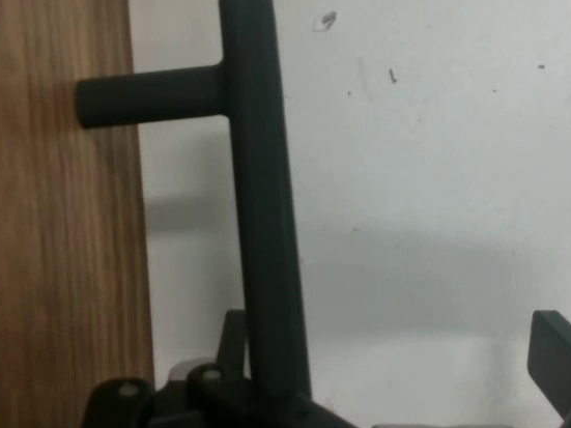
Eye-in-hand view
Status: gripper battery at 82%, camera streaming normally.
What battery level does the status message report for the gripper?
The gripper battery is at 82%.
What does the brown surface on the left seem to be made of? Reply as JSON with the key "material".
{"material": "wood"}
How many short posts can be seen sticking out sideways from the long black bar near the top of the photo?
Just one
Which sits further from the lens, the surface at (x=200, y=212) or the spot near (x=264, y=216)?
The surface at (x=200, y=212).
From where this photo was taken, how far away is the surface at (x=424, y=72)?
9.3 inches.
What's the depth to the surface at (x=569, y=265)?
8.8 inches.
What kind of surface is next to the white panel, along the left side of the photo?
A brown wood-grain surface
